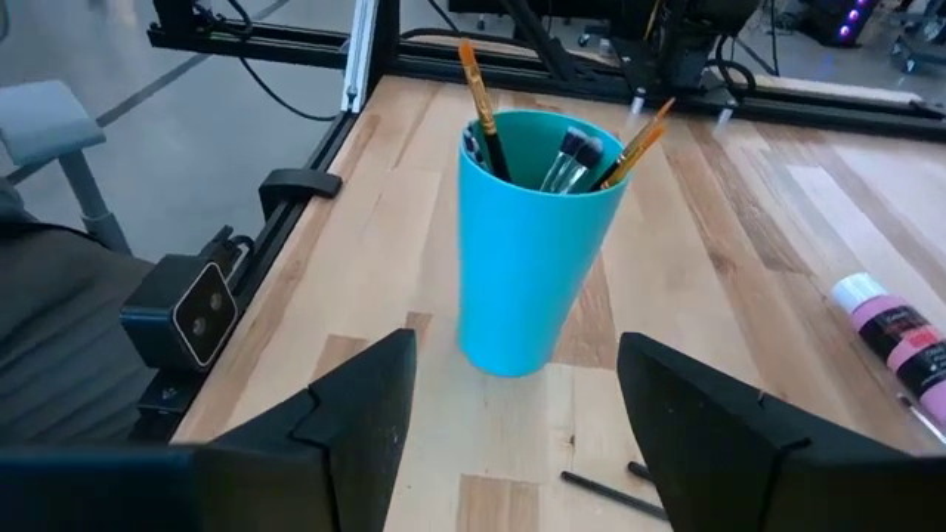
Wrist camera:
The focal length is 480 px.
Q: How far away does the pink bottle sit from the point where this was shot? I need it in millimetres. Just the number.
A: 295
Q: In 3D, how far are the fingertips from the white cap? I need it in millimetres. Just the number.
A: 333
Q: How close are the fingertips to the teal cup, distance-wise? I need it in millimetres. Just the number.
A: 98
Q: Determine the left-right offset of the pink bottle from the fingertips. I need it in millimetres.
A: 252 right
